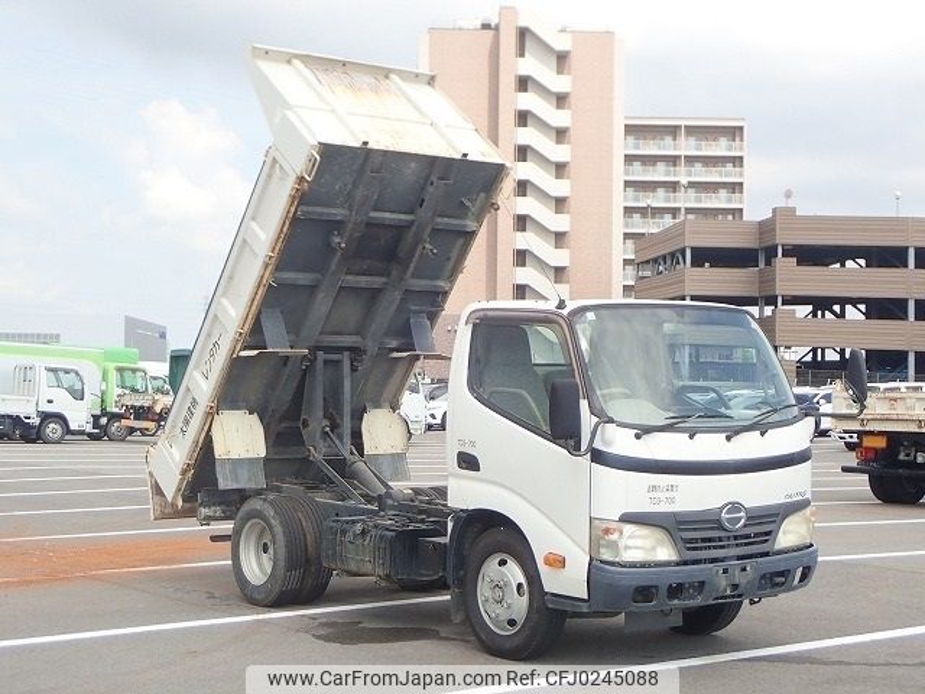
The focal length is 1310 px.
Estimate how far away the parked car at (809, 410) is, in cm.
861.7
